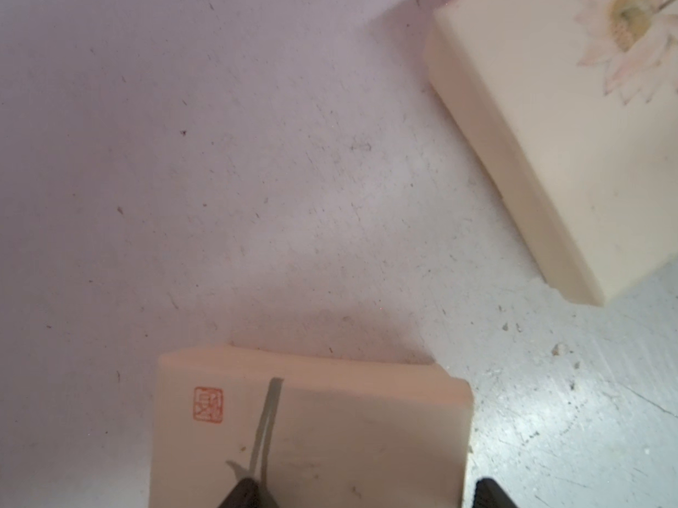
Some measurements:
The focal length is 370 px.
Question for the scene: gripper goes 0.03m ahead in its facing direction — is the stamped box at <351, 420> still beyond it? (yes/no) no
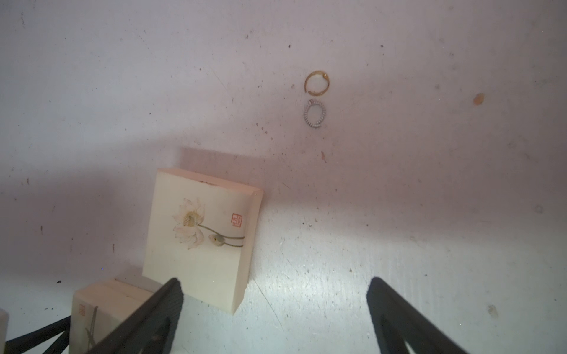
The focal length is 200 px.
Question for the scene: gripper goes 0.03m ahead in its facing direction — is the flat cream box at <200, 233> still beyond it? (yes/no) yes
